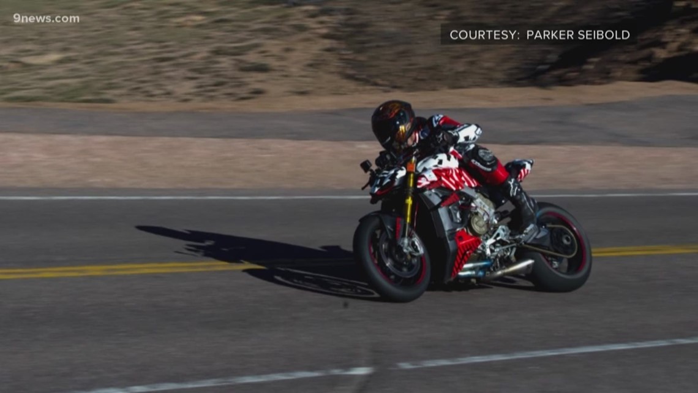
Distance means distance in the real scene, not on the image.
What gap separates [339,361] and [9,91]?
34806mm

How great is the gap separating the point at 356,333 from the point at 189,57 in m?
40.1

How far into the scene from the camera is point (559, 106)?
1633 inches

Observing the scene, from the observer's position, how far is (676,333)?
15.2 m

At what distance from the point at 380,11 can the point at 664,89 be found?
19.7 meters

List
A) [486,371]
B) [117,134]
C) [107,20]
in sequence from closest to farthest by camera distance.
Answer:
[486,371] < [117,134] < [107,20]

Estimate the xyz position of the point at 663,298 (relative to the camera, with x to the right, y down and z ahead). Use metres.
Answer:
(2.67, 0.87, 17.28)

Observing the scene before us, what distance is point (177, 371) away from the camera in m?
12.7

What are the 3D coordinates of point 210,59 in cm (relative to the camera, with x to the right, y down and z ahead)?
(-367, -361, 5384)

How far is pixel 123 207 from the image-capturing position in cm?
2481

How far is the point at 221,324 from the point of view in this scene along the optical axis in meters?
14.9

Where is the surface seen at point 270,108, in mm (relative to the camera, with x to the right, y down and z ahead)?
(-1557, -1746, 40594)

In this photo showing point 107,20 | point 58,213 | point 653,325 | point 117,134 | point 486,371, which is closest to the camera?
point 486,371

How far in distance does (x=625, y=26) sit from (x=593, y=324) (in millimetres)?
44287

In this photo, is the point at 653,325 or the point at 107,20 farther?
the point at 107,20

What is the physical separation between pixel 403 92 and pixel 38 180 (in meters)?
20.7

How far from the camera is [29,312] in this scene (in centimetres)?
1527

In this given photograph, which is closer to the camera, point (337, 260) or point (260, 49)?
point (337, 260)

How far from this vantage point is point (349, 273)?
59.9 ft

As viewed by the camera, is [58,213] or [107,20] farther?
[107,20]

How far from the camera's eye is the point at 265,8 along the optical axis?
64.5m

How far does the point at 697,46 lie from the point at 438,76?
6.81m

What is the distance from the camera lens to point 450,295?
17.0 meters
